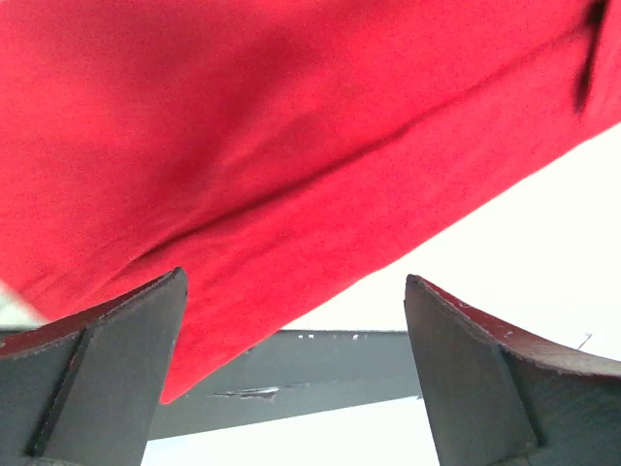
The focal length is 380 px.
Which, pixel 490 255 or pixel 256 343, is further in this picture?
pixel 490 255

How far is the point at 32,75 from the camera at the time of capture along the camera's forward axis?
15.1 cm

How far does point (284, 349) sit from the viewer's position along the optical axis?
32.3 centimetres

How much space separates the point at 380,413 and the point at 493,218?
29.2cm

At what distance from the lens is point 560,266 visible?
1.507ft

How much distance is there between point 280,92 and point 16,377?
16.7cm

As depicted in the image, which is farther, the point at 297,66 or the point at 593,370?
the point at 297,66

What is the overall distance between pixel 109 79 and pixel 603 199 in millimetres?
472

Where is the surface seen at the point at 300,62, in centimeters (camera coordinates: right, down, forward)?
(-0.4, -8.7, 19.0)

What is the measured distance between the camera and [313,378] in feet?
1.201

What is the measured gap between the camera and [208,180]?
8.08 inches

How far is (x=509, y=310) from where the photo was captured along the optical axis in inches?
18.60

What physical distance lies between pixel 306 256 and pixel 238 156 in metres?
0.094

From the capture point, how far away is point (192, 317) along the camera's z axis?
9.89 inches

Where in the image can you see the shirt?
[291, 146]

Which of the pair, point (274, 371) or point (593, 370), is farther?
point (274, 371)

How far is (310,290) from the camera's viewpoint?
0.287 meters

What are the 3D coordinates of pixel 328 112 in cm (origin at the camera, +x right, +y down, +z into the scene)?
(1.1, -6.9, 21.3)
